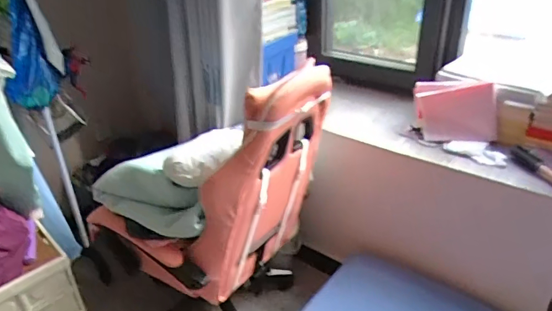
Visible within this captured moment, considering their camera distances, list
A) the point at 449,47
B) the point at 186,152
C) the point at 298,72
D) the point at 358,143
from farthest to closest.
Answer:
the point at 449,47, the point at 358,143, the point at 186,152, the point at 298,72

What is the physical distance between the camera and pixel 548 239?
157.9 centimetres

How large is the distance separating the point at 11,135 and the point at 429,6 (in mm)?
1552

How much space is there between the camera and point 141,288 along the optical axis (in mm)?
1619

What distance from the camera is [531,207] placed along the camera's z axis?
5.138ft

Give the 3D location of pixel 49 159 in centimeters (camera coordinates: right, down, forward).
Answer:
(-79.4, 1.5, 152.2)

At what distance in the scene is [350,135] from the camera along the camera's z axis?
1567mm

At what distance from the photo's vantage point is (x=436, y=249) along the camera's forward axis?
163.2 centimetres

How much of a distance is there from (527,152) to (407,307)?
2.064ft

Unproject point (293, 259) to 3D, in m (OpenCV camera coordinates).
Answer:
(0.068, 0.406, 1.734)

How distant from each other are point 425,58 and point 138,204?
1.35 m

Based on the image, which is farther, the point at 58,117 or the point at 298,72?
the point at 58,117

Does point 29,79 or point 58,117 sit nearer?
point 29,79

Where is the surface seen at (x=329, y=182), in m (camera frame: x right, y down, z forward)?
(0.185, 0.092, 1.524)

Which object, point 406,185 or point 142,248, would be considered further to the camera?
point 406,185

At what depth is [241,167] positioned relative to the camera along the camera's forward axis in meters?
1.02

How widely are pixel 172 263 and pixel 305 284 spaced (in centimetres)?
76.1

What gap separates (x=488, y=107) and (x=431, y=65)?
0.47 meters

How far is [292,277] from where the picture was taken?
1.73 meters

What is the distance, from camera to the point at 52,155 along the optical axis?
1.52 meters

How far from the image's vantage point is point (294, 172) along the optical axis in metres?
1.27

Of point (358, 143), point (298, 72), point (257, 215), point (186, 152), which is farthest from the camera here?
point (358, 143)

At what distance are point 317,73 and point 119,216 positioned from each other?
64.1 cm
